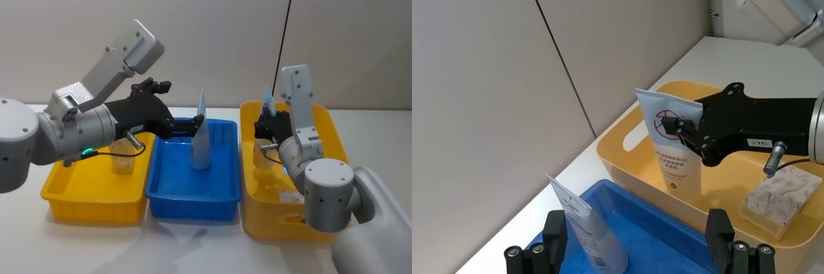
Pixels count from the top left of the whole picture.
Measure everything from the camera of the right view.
Q1. Give your best guess for how wide the white grey-patterned cube pack @ (781, 201) is.
A1. Somewhere near 6.2 cm.

Q2. depth of the white grey-patterned cube pack @ (781, 201)
A2. Maybe 42.2 cm.

Q3. What's the biggest dimension of the white grey-patterned cube pack @ (781, 201)?
A3. Probably 9.9 cm.

